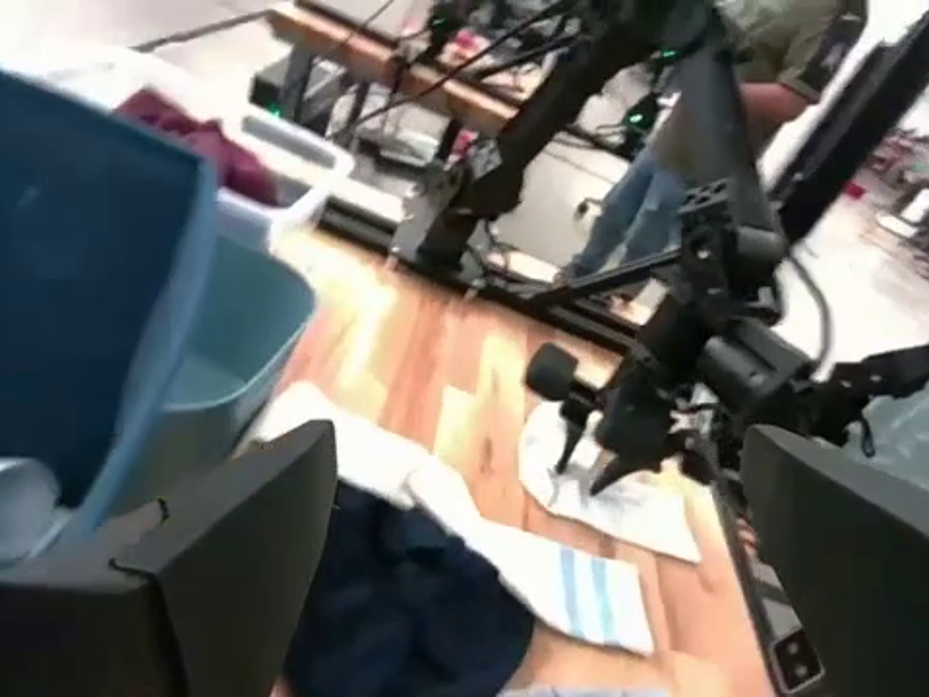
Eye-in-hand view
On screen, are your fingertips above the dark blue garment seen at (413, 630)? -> yes
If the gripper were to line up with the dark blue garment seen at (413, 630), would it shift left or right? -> left
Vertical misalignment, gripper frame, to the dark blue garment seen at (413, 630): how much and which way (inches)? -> down: 9.9 inches
